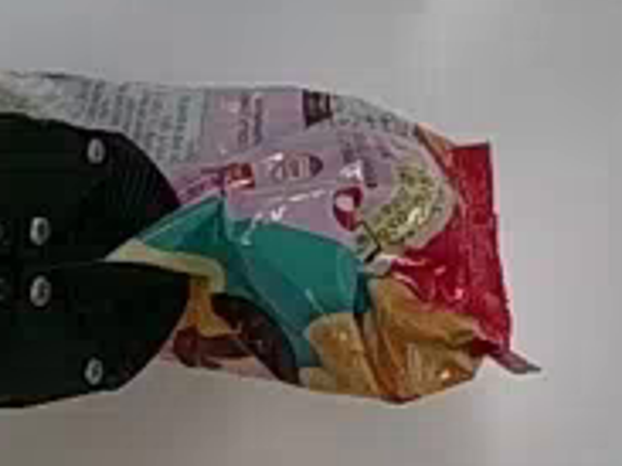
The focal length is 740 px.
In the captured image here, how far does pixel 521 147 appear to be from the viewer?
1.517 ft

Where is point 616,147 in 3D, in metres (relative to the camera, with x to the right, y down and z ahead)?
(0.218, -0.061, 0.504)

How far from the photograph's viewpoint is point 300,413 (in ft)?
1.00

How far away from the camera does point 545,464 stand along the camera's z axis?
33.4 cm

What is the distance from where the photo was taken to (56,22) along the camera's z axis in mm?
378

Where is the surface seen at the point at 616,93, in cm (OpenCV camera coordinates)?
(23.6, -10.8, 54.6)

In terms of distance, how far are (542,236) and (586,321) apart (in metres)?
0.06

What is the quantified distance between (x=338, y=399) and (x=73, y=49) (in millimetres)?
209

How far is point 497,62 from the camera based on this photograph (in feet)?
1.66

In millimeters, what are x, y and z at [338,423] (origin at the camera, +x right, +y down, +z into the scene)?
(12, 80, 309)

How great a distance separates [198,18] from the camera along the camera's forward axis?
418mm

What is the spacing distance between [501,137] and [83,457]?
310 mm

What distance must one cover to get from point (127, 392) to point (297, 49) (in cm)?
23.0

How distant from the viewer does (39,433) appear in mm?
267

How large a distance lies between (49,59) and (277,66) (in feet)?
0.38

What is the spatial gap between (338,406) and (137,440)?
8.3cm

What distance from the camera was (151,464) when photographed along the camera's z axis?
274 millimetres

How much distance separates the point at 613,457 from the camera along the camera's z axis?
1.146ft
